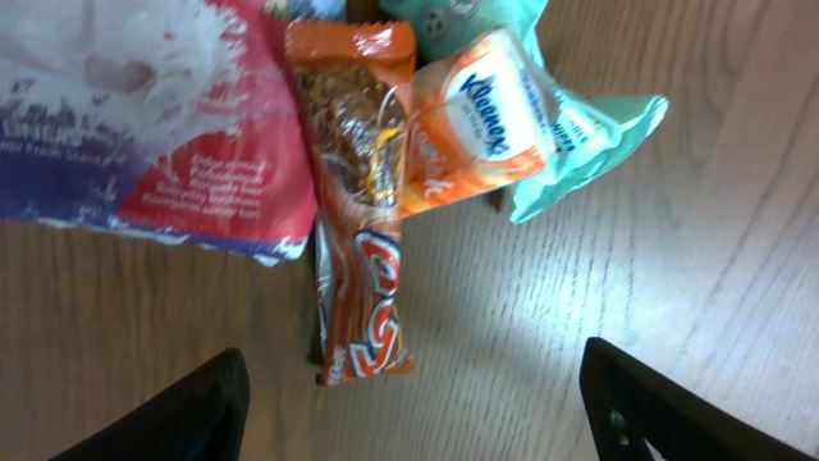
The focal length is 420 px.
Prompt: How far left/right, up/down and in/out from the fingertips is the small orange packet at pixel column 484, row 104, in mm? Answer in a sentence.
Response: Relative to the gripper's fingertips, the small orange packet at pixel column 484, row 104 is positioned 27 millimeters right, 50 millimeters up and 78 millimeters forward.

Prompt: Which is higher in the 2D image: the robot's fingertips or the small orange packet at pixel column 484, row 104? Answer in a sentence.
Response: The small orange packet at pixel column 484, row 104 is higher in the 2D image.

